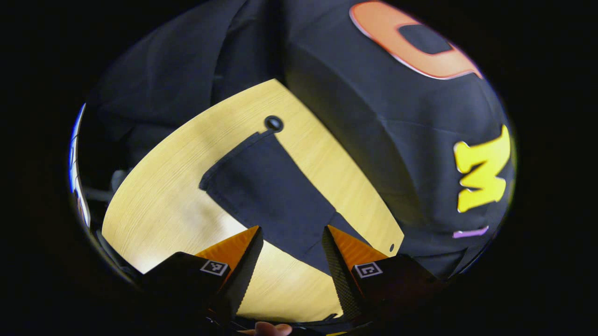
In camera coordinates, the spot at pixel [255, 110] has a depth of 314 millimetres.
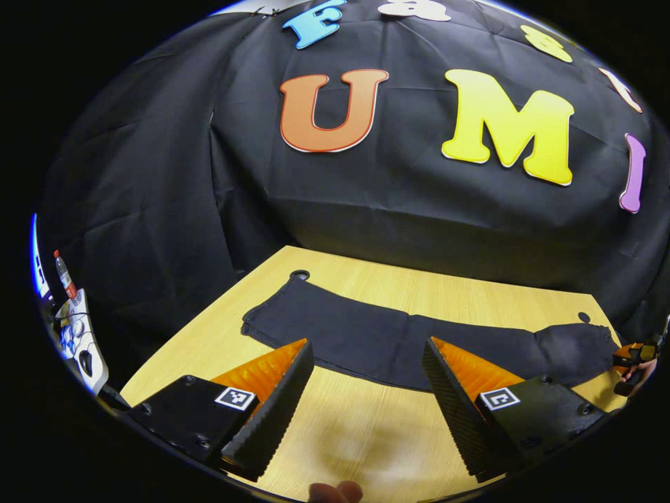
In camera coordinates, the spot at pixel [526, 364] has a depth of 242 millimetres.
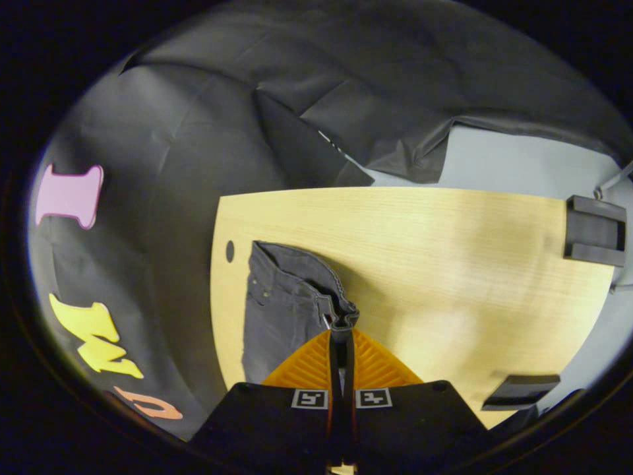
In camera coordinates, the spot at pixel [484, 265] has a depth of 144 millimetres.
